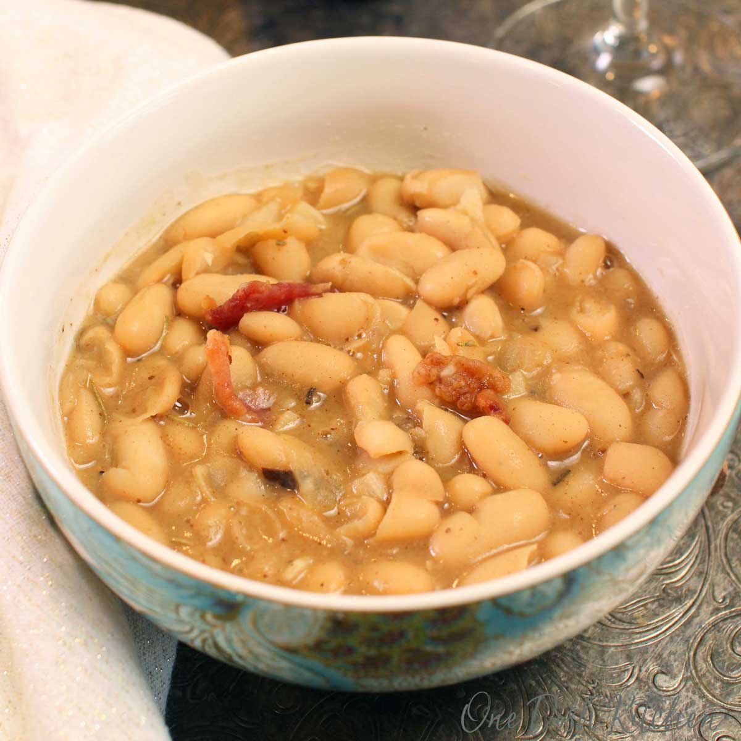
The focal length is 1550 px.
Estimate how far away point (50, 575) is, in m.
0.242
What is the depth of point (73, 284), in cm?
27.5
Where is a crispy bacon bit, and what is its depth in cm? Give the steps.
Location: (260, 299)
Opposite edges: (206, 315), (330, 283)
Size in pixels = √((330 - 206)² + (315 - 283)²) = 128 px
Actual size ≈ 2.3 cm
Distance from the camera = focal length × actual size / size in pixels = 1550 × 2.3 / 128 = 27.9 cm
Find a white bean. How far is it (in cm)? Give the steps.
Location: (362, 275)
Opposite edges: (314, 265), (414, 288)
Size in pixels = √((414 - 314)² + (288 - 265)²) = 103 px
Actual size ≈ 1.8 cm
Distance from the camera = focal length × actual size / size in pixels = 1550 × 1.8 / 103 = 27.1 cm
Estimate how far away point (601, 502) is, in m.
0.248
